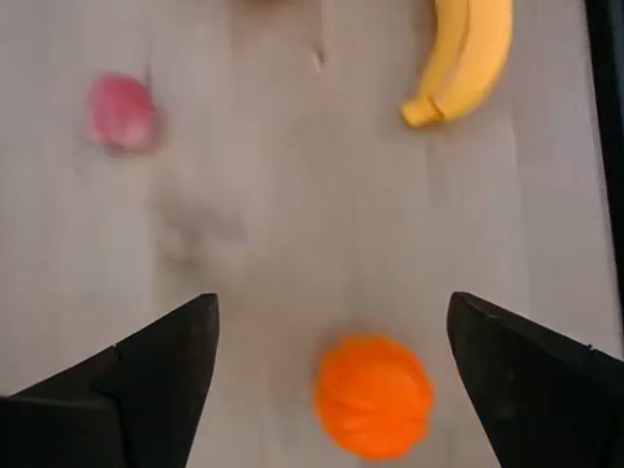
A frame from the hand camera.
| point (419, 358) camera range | 18 cm |
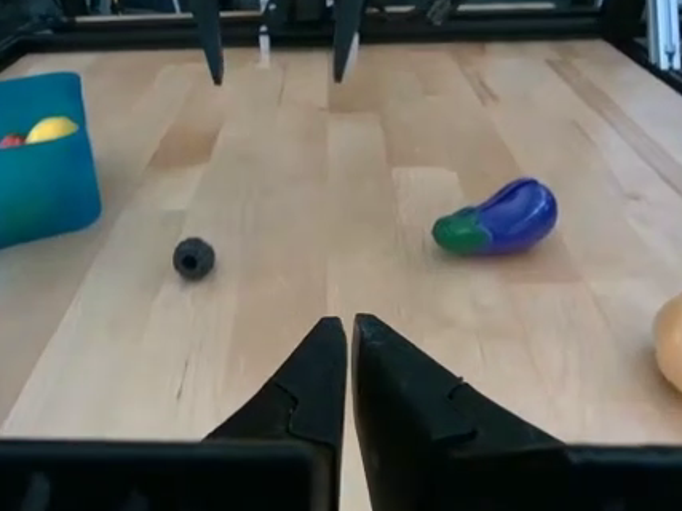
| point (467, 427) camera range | 6 cm |
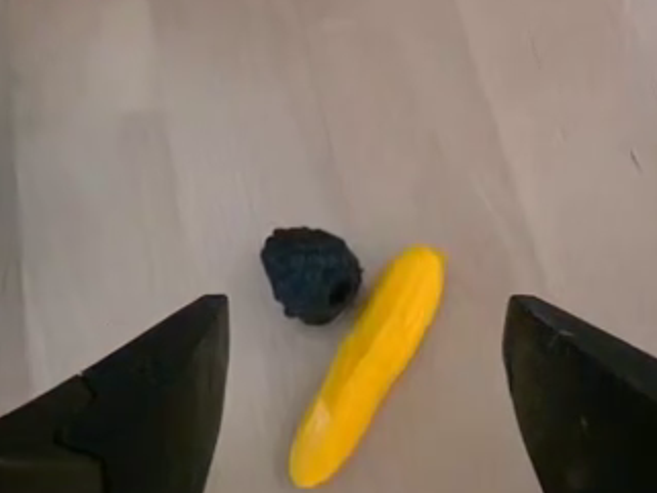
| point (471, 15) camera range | 19 cm |
